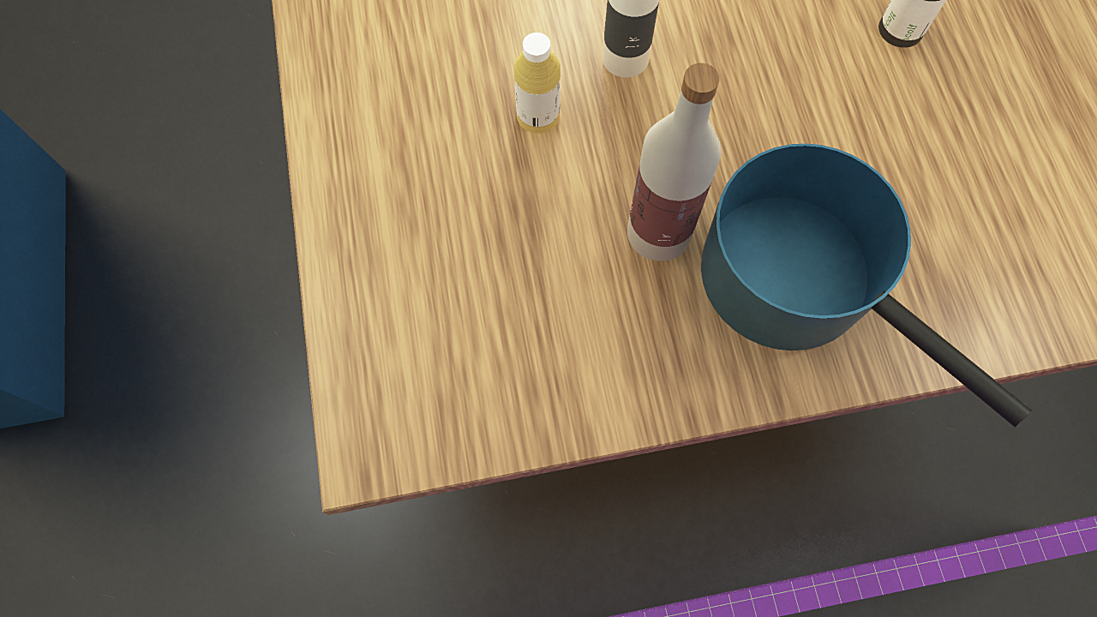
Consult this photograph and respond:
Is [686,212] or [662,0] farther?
[662,0]

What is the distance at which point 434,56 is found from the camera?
43.02 inches

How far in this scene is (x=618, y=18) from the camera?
38.75 inches

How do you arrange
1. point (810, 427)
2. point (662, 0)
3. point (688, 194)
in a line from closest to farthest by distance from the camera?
point (688, 194) → point (662, 0) → point (810, 427)

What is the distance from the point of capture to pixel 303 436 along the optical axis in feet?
5.10

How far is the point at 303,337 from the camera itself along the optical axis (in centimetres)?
162.0

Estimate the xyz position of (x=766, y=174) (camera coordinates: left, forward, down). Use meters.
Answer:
(-0.246, 0.959, -0.151)

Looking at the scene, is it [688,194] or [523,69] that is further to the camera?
[523,69]

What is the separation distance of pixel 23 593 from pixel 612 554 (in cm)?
101.3

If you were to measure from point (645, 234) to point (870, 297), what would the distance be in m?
0.26

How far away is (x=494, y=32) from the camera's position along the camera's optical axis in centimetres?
110.5

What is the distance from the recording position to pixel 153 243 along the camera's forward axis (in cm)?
169.0

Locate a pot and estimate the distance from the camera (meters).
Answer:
(820, 259), 0.988 meters

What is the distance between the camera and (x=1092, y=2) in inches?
44.11

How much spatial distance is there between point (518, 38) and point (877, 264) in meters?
0.53

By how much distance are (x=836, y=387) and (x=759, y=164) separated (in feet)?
0.85

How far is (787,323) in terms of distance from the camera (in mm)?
874

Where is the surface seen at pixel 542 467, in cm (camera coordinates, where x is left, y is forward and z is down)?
(0.7, 90.8, 17.0)
